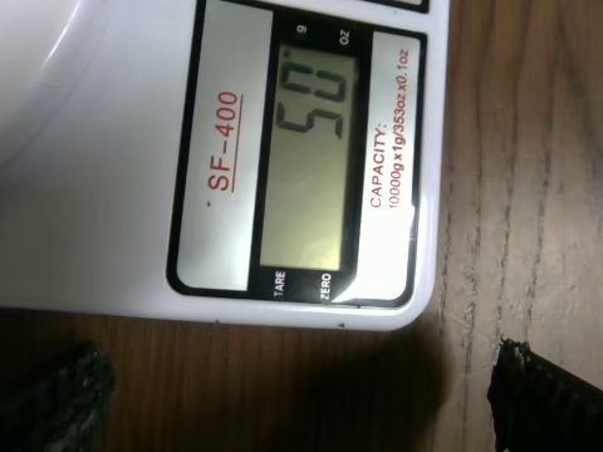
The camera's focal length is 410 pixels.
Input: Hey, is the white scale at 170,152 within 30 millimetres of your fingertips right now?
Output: nope
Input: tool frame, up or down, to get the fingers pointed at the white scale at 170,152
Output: up
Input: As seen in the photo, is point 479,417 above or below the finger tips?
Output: below
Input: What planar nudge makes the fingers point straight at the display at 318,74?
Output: right by 4 millimetres; up by 62 millimetres
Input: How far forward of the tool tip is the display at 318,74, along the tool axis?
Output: 33 millimetres
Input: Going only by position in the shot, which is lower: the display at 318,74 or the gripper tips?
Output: the gripper tips
